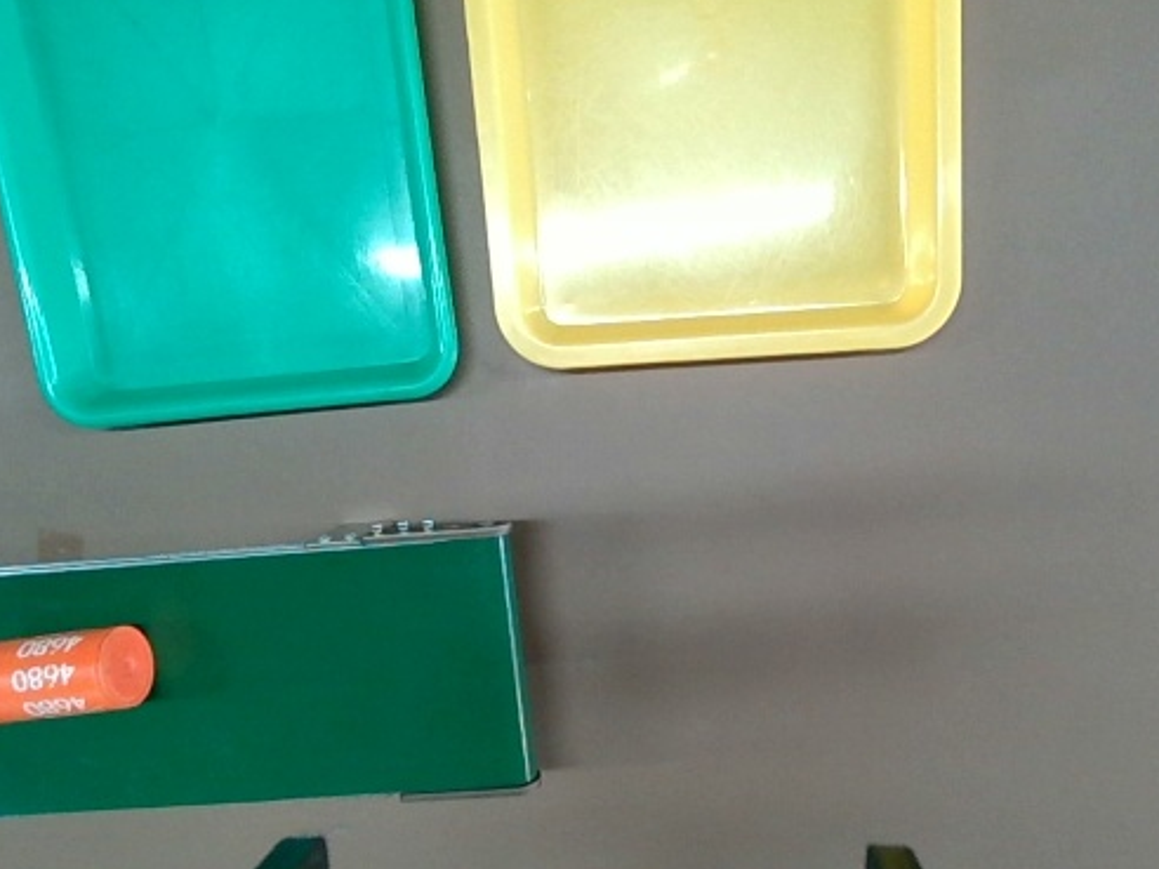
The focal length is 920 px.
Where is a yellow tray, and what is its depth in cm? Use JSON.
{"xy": [719, 330], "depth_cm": 53.6}
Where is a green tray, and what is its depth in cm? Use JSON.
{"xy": [236, 389], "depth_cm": 54.8}
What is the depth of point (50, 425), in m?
0.568
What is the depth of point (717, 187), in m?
0.531
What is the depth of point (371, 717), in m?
0.527
